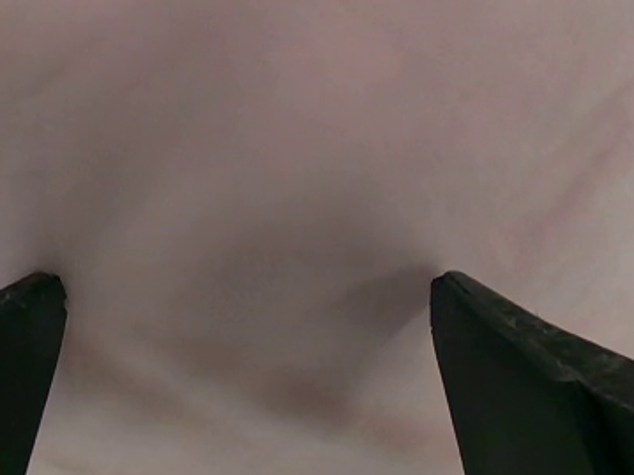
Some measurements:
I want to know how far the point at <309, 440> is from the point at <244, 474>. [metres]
0.019 metres.
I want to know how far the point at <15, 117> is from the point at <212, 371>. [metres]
0.072 metres.
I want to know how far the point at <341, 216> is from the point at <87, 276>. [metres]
0.057 metres.
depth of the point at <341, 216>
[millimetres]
150 millimetres.
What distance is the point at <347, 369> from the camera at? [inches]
6.5 inches.
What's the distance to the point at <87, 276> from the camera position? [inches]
5.8 inches.
